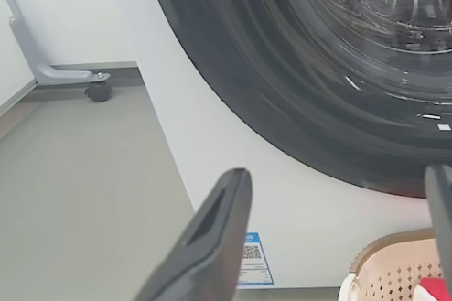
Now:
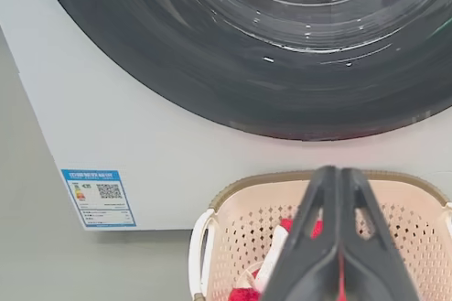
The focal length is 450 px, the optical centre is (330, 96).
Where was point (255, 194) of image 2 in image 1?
[394, 253]
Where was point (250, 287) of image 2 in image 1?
out of view
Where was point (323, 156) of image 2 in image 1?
out of view
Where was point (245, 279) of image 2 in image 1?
out of view
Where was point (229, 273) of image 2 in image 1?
out of view
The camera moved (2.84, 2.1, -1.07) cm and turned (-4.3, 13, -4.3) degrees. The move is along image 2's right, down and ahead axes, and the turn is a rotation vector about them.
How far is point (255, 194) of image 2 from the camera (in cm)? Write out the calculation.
Match in image 1: (394, 253)
Lens distortion: small
With the camera's turn undone = (394, 253) rotated by (4.3, -13, 4.3) degrees = (281, 216)
Parallax in x = 281 - 255 = 26 px
Pixels from centre = 281 - 330 = -49 px
Depth = (focal length * move right - pixels from centre * move ahead) / parallax = (450 * 2.84 - (-49) * (-1.07)) / 26 = (1278 - 52.43) / 26 = 1225.57 / 26 = 47.1 cm
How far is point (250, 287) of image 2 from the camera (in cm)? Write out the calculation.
Match in image 1: out of view, so can't triangulate
Depth: about 47.0 cm
